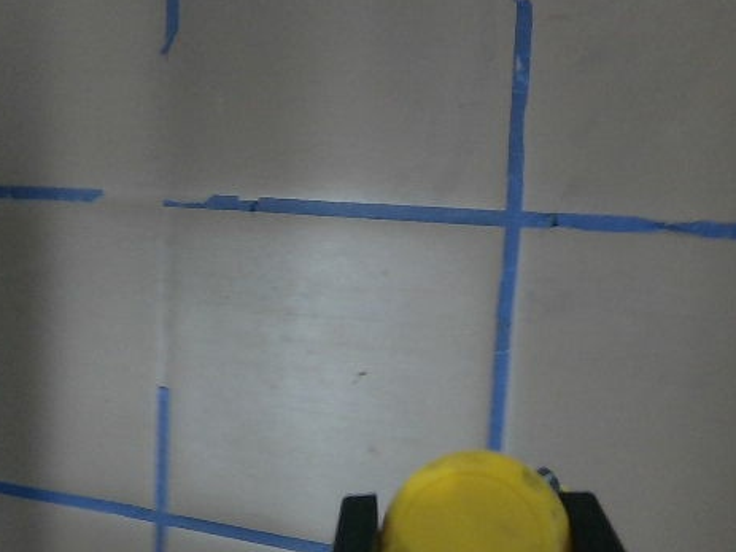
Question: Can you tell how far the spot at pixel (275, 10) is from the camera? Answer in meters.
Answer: roughly 0.490 meters

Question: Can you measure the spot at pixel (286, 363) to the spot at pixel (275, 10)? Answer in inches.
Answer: roughly 9.4 inches

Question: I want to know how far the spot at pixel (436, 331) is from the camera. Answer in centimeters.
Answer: roughly 47.7 centimeters

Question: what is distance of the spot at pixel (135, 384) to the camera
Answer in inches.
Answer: roughly 22.1 inches

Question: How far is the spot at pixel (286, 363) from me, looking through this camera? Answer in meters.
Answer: roughly 0.517 meters

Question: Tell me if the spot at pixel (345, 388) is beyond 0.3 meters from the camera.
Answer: yes

